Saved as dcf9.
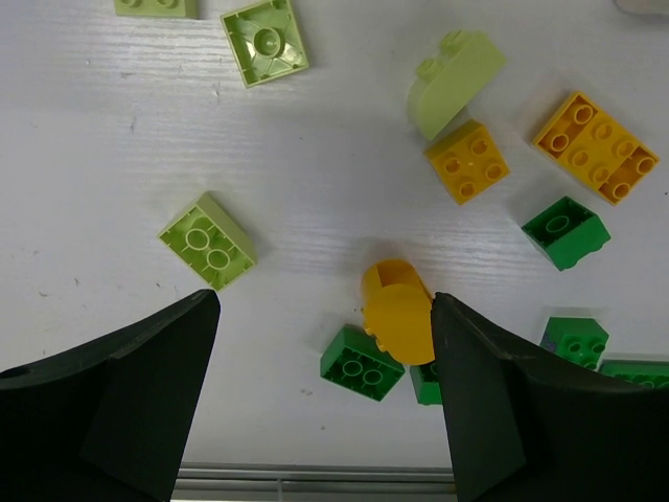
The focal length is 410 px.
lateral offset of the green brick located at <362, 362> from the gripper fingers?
2.5 cm to the right, more or less.
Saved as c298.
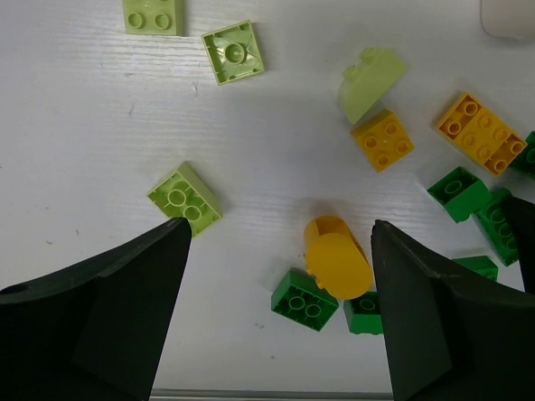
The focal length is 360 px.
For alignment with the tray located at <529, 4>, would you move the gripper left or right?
Right, judging by the image.
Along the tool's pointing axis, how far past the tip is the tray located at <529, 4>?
Approx. 10.6 cm.
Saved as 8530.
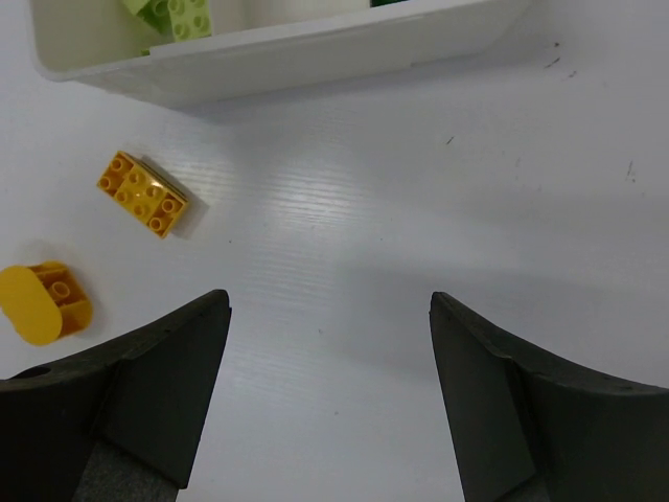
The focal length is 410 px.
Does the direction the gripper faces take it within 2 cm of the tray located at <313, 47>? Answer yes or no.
no
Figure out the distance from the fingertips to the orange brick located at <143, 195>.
About 20.1 cm from the orange brick located at <143, 195>.
